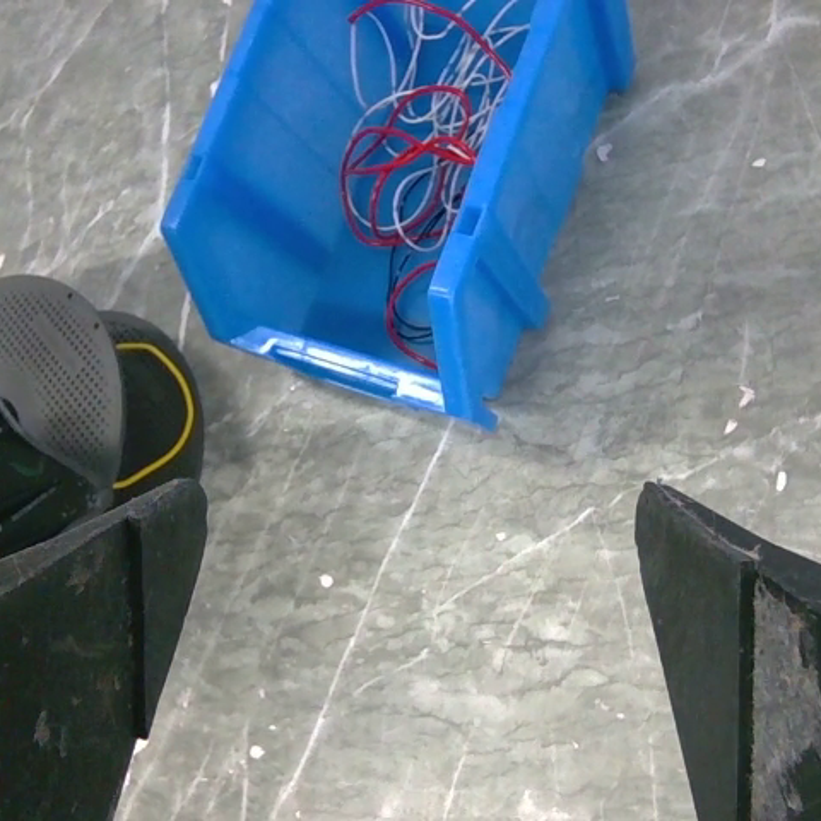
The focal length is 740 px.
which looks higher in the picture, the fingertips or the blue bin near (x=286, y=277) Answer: the blue bin near (x=286, y=277)
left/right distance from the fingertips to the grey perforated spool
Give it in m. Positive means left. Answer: +0.228
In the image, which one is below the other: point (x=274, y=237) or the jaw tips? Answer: the jaw tips
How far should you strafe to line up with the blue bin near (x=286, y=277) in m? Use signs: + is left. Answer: +0.083
